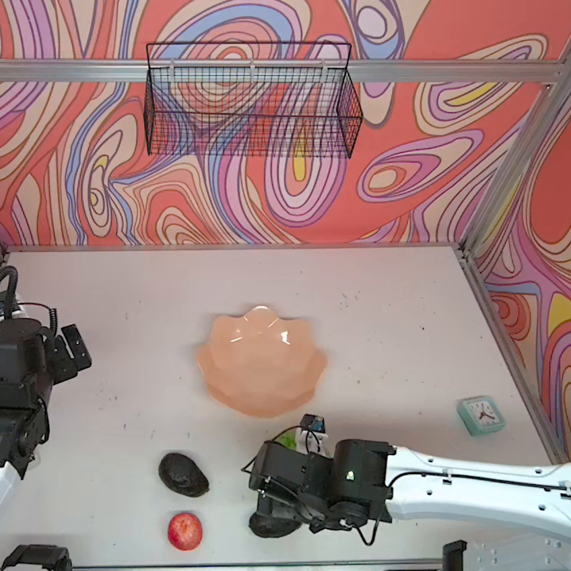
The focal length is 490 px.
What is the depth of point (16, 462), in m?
0.509
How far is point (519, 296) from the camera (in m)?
1.093
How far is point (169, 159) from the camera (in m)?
1.094
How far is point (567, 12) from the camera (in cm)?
86.4
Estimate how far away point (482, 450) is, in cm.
91.1
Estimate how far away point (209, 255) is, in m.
1.268
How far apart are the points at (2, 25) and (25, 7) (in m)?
0.055
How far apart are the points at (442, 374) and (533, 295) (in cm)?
26.0
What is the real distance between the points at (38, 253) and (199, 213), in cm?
42.7
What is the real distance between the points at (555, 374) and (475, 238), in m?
0.404
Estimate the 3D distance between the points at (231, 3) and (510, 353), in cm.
93.0
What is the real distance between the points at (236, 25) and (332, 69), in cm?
19.3
